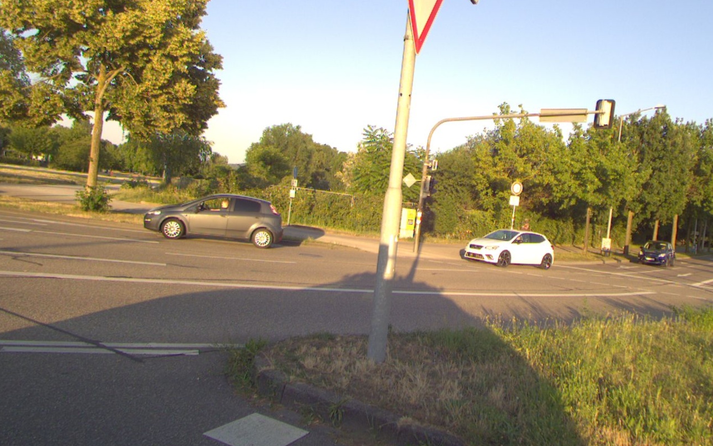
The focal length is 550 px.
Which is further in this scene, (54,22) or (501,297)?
(54,22)

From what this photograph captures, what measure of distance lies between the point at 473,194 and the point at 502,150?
5727mm

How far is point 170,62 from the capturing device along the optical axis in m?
19.3

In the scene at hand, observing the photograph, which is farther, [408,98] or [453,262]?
[453,262]

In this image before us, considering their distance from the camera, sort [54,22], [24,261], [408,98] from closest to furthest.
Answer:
[408,98]
[24,261]
[54,22]

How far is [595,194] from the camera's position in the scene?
3261cm

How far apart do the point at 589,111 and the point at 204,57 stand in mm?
15135

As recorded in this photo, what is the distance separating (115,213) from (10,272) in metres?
14.8

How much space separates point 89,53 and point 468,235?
22885 millimetres

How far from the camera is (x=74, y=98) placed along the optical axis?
2141 centimetres

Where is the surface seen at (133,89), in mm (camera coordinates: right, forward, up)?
(-8043, 20845, 4698)

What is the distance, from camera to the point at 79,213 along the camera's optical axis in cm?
2052

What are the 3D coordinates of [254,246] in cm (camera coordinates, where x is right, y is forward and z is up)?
(-316, 1765, -70)

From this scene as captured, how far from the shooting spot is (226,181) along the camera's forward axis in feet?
114

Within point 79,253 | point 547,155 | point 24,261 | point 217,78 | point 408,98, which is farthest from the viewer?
point 547,155

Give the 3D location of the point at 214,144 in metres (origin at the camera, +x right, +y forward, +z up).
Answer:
(-13.21, 53.16, 7.17)

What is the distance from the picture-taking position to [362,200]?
31.0 m

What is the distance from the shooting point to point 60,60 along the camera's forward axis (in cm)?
2168

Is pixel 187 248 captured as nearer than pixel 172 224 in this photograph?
Yes

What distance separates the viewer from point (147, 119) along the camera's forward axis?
20.3 meters

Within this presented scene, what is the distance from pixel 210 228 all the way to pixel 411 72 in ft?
41.9

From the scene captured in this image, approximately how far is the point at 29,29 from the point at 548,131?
96.5ft

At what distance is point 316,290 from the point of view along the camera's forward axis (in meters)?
9.92
